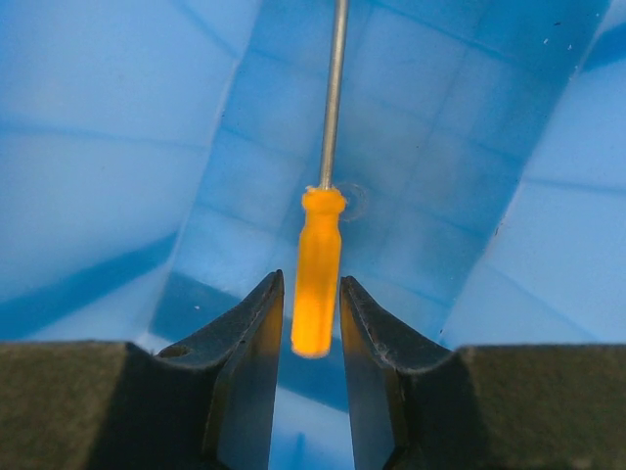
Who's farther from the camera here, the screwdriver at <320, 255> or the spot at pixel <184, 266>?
The spot at pixel <184, 266>.

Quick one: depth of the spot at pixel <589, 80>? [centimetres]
~15 cm.

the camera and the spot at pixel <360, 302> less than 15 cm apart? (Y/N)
Y.

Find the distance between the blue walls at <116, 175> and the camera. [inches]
~6 in.

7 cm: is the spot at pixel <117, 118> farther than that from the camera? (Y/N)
Y.

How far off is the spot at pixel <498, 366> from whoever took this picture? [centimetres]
~3 cm.

